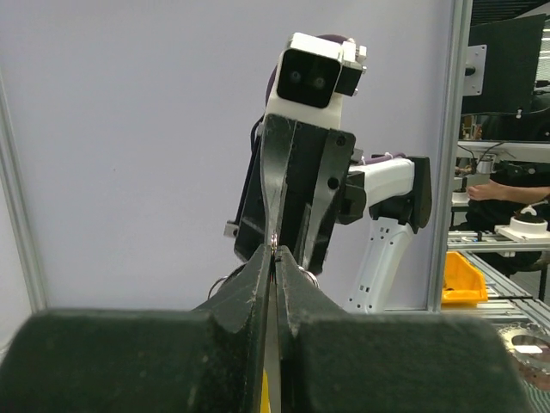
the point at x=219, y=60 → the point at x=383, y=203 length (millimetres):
472
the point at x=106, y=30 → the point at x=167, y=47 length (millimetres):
136
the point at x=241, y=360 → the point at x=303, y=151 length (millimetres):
199
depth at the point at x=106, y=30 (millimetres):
717
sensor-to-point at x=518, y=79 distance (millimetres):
758
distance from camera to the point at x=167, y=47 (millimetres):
725
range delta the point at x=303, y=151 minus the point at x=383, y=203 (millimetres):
-319
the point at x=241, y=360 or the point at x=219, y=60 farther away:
point at x=219, y=60
